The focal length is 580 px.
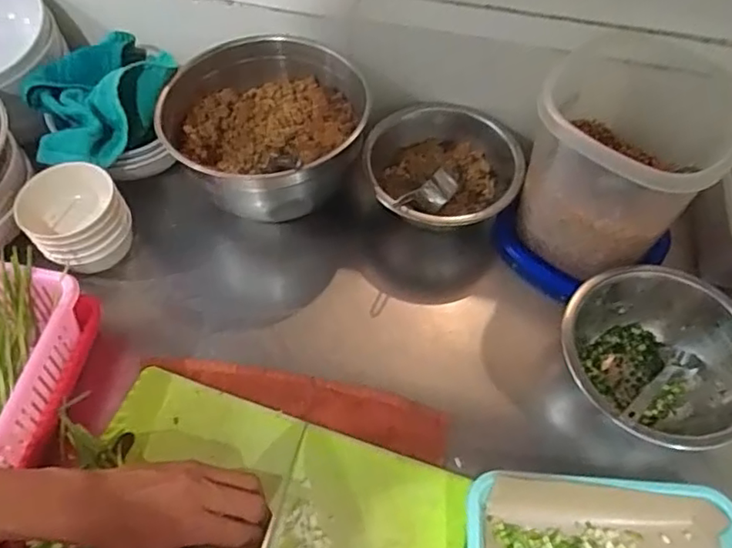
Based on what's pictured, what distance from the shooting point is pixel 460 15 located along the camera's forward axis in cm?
63.2

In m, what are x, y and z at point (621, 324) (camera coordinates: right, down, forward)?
(0.256, 0.050, 0.583)

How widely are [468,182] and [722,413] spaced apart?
0.341 metres

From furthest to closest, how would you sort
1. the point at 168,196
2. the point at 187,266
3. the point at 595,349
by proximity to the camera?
the point at 168,196 → the point at 187,266 → the point at 595,349

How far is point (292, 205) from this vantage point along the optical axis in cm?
60.2

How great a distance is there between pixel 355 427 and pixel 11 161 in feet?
1.541

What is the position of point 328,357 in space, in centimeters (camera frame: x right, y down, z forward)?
(-3.8, 8.5, 59.0)

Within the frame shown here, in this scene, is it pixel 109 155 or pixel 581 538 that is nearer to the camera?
pixel 581 538

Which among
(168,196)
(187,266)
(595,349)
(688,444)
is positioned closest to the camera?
(688,444)

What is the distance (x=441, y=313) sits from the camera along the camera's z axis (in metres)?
0.603

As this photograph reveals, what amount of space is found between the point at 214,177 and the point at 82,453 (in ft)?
0.893

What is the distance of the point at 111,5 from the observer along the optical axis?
2.254ft

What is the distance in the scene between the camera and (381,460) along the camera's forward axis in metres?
0.510

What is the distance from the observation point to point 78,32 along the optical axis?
0.725 meters

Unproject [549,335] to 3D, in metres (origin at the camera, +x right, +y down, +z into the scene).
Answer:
(0.211, 0.071, 0.669)

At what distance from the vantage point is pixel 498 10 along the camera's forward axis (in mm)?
629

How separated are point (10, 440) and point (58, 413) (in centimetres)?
4.4

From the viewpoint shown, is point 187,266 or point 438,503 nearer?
point 438,503

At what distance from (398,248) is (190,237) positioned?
0.790 feet

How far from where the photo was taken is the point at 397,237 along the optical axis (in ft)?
2.253

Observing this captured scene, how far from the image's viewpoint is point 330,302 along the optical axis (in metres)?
0.611

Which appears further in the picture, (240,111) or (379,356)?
(240,111)

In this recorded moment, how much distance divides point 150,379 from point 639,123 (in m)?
0.576
